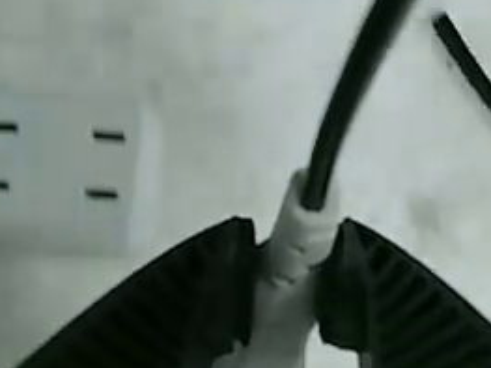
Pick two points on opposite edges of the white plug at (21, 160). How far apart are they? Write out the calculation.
True size ≈ 3.2 cm
Edges: (14, 244), (27, 92)
Size in the image = √((27 - 14)² + (244 - 92)²) = 153 px
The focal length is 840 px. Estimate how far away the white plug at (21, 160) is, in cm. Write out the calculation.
Depth = focal length × true size / size in the image = 840 × 3.2 / 153 = 17.6 cm
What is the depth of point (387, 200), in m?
0.200
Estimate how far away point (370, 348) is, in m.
0.106
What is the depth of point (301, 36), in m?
0.208
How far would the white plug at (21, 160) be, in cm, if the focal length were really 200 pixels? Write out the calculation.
Depth = focal length × true size / size in the image = 200 × 3.2 / 153 = 4.2 cm
